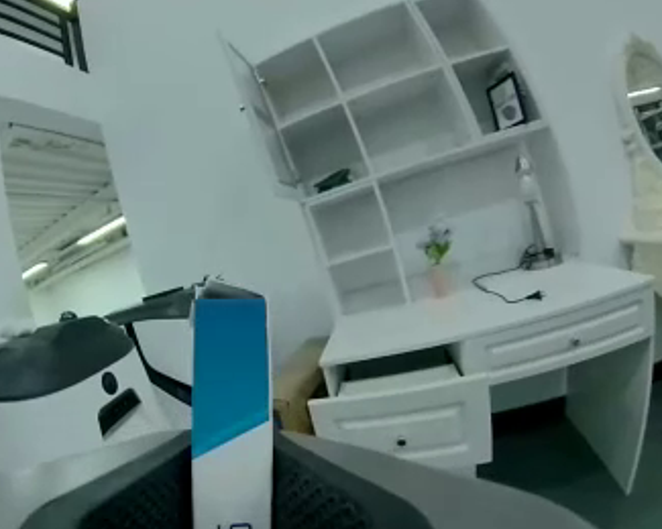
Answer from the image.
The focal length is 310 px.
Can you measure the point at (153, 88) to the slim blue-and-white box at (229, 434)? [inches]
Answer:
80.4 inches
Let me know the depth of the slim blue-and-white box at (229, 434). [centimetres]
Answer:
8.4 centimetres
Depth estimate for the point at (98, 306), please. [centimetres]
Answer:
390.6 centimetres
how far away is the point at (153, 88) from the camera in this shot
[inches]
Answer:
58.6 inches
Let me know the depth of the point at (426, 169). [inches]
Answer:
51.8 inches
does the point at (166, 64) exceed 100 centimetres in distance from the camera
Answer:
yes
